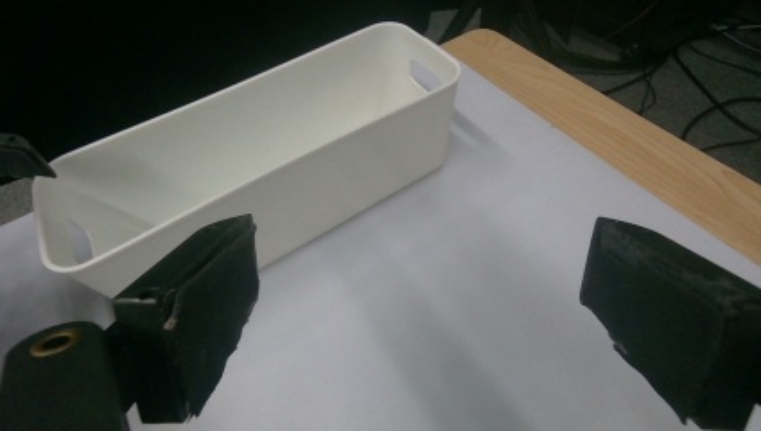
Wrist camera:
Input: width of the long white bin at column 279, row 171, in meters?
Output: I'd estimate 0.125 meters.
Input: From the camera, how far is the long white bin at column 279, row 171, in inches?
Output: Maybe 9.2 inches.
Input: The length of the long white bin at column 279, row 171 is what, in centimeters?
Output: Looks like 26.1 centimeters.
